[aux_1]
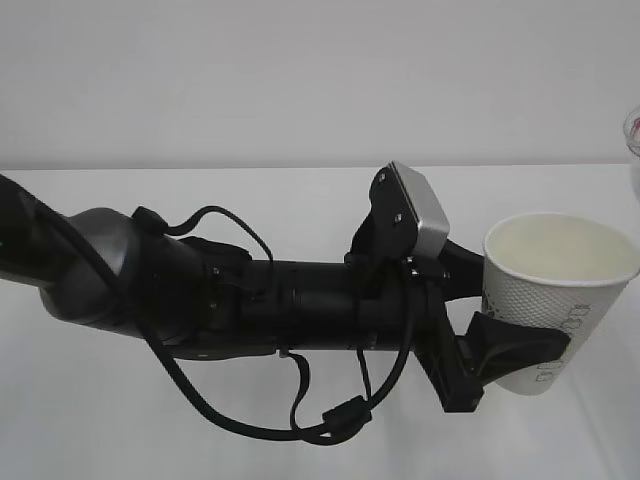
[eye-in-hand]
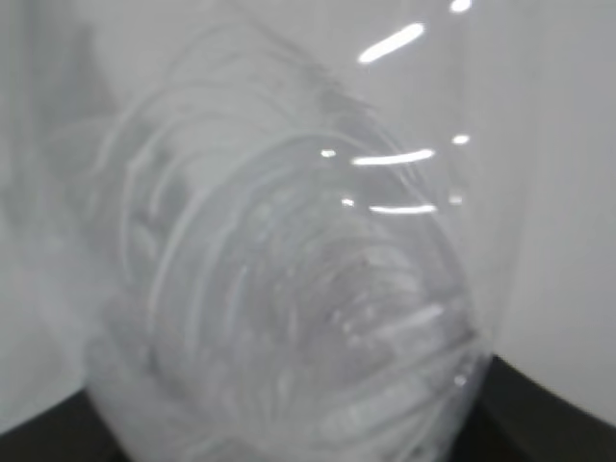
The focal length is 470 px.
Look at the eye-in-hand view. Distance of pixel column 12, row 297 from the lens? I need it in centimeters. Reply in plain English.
From where the picture was taken, pixel column 12, row 297 is about 24.8 centimeters away.
